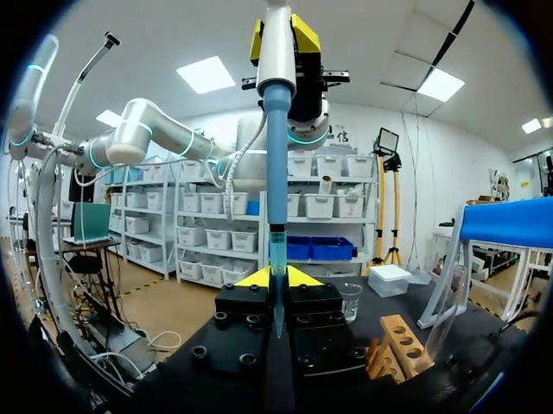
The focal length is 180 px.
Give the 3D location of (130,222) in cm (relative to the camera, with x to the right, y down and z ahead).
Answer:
(-243.7, 34.3, 222.6)

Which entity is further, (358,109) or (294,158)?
(358,109)

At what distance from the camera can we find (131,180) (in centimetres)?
253.3

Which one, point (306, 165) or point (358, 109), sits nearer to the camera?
point (306, 165)

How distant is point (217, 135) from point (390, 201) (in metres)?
2.72

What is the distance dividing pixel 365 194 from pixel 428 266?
160.4 centimetres

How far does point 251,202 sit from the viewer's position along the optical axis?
1.95 meters

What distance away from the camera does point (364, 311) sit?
0.37m

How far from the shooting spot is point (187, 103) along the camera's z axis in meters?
2.30

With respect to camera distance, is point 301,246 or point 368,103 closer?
point 301,246

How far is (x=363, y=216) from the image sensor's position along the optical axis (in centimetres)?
205.9

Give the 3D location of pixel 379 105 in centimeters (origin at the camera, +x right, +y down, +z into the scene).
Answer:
(151.9, -147.2, 219.4)

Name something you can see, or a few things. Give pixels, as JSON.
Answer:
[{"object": "test tube", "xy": [276, 250]}]

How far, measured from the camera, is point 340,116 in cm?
233.1

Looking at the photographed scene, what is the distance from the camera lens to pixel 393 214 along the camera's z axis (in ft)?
6.87

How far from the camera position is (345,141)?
2302 millimetres

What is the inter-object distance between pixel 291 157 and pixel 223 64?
54.33 inches

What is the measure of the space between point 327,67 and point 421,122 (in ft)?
6.13
